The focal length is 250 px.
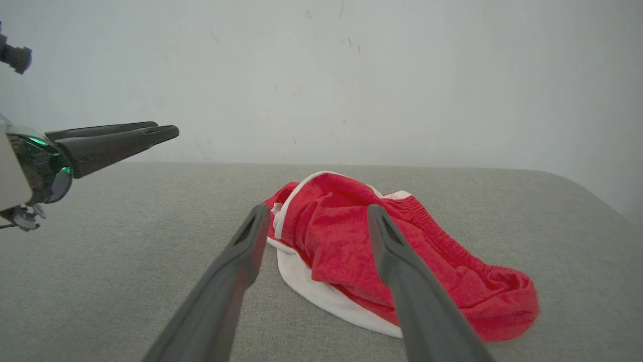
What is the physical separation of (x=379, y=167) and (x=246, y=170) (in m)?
0.254

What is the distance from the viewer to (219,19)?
488 millimetres

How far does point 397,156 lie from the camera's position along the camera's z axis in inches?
24.33

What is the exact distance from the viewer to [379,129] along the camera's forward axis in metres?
0.585

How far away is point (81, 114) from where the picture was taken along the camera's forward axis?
65.6 centimetres

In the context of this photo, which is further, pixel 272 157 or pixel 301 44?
pixel 272 157

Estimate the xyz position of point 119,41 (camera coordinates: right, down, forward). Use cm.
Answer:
(-44.8, -31.1, 53.2)

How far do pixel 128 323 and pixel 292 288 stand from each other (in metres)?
0.154

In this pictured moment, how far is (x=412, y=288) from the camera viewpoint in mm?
69

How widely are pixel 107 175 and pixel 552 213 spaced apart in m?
0.762

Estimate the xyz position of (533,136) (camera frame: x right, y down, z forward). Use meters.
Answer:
(0.486, -0.100, 0.550)

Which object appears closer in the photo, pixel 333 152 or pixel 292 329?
pixel 292 329

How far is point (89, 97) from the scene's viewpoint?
2.037 feet

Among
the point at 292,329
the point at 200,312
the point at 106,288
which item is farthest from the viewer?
the point at 106,288

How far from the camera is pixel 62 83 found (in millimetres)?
606

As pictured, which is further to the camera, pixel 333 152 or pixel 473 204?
pixel 333 152

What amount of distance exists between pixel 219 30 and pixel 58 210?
1.414 feet

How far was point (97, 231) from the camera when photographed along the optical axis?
1.064ft

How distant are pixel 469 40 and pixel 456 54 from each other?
0.030 metres

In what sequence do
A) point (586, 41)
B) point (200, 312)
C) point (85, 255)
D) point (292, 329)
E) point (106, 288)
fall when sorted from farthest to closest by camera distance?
point (586, 41) → point (85, 255) → point (106, 288) → point (292, 329) → point (200, 312)

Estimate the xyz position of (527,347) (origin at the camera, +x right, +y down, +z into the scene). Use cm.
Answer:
(17.3, 13.9, 19.6)

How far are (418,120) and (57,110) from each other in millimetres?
964

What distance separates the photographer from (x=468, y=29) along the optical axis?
45.0 cm
